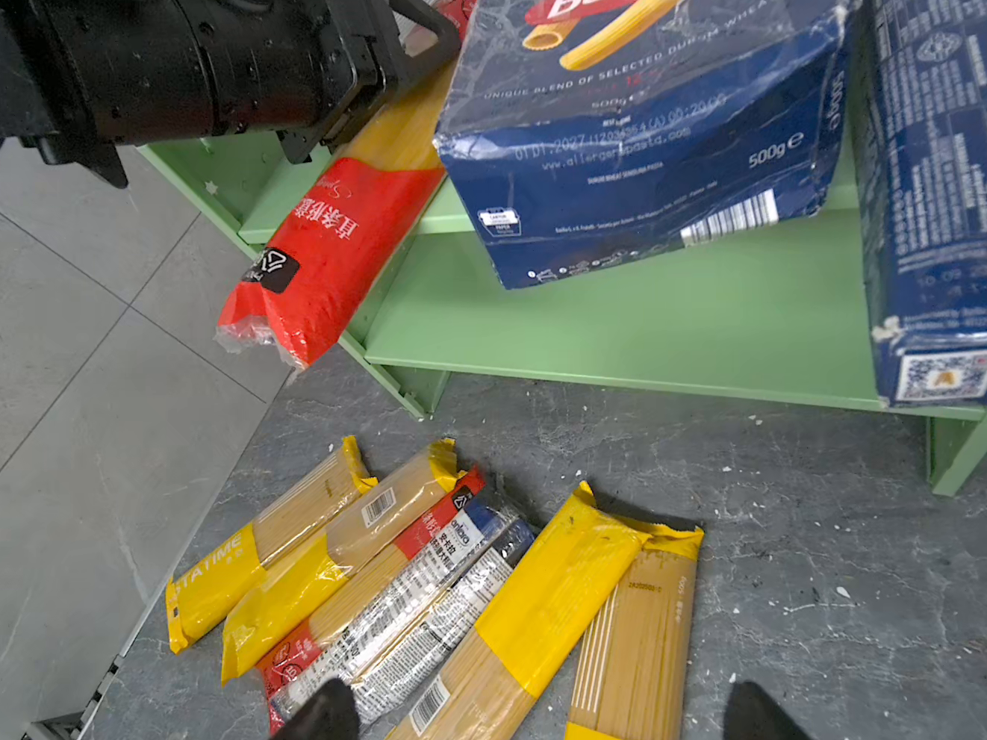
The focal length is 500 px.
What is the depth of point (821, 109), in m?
0.16
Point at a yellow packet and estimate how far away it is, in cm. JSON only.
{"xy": [201, 594], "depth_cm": 55.6}
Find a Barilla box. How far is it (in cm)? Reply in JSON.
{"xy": [640, 127], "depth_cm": 16.3}
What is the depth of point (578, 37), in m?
0.21
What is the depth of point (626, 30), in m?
0.20
